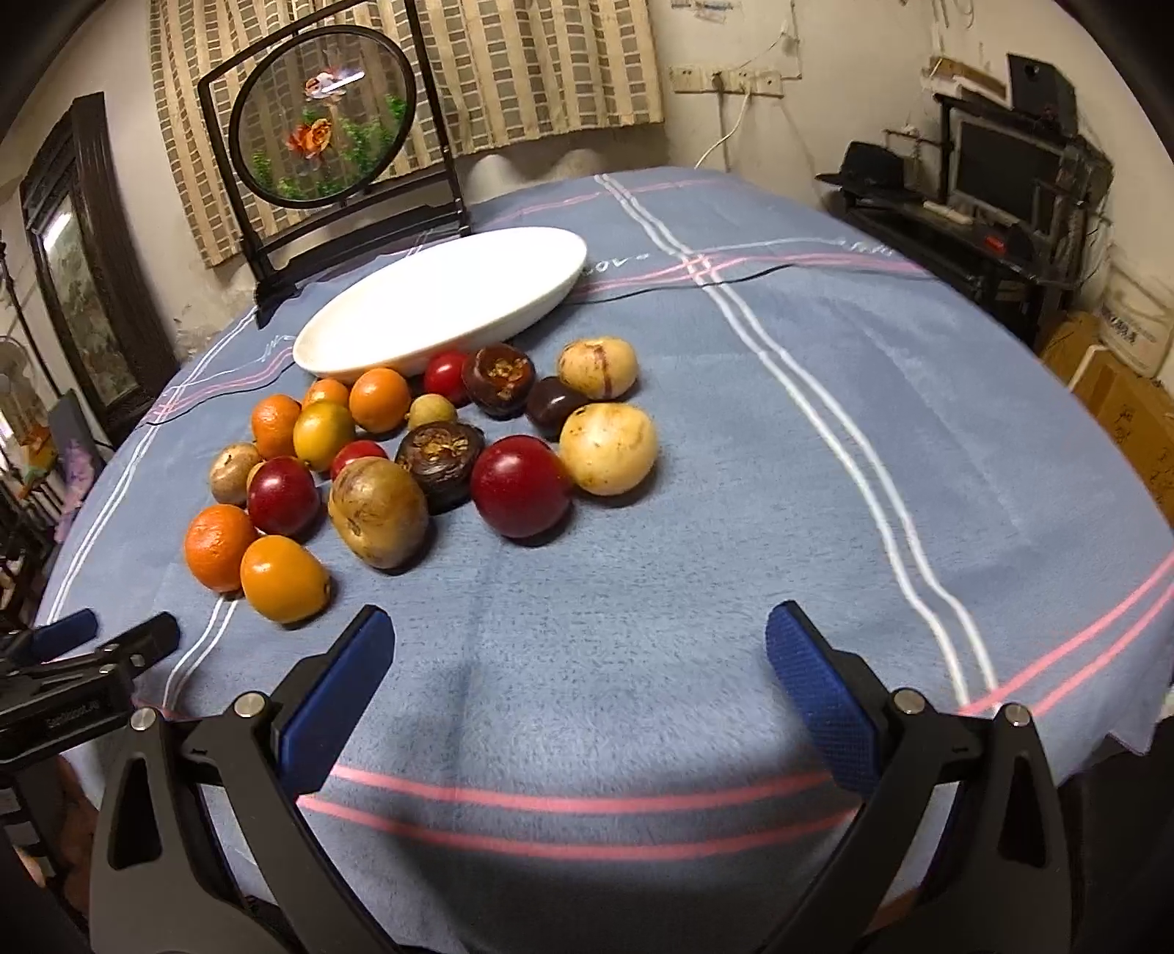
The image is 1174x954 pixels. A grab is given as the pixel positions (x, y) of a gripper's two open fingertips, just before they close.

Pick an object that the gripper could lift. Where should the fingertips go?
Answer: [[252, 669], [330, 529]]

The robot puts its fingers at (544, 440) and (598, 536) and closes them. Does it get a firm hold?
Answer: Yes

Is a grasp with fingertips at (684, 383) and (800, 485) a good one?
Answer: No

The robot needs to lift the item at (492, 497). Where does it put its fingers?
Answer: [[563, 418], [644, 540]]

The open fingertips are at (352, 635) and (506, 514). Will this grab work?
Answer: No

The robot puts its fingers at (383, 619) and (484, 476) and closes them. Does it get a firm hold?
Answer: No

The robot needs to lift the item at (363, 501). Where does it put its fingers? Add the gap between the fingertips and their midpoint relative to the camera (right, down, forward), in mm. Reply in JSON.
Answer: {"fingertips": [[336, 574], [444, 483]], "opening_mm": 62, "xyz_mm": [-80, 20, 176]}

